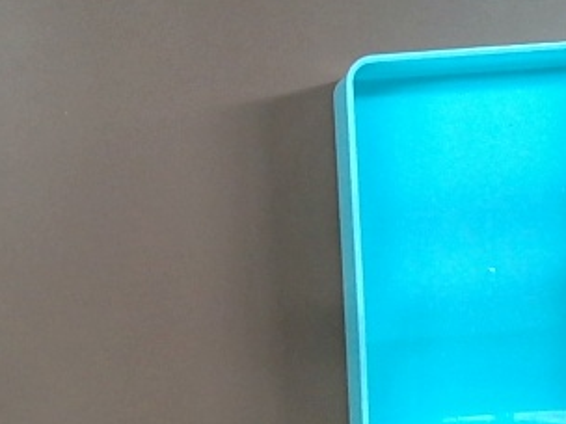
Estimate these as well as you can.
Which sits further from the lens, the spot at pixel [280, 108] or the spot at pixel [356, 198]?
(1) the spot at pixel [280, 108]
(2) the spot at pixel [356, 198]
1
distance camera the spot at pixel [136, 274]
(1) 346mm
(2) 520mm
2
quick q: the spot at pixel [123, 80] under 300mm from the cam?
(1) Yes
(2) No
2
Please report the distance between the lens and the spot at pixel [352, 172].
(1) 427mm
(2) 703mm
1
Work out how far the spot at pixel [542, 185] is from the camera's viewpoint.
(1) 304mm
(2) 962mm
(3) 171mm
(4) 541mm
4
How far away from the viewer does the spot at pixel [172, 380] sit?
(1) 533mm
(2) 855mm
1
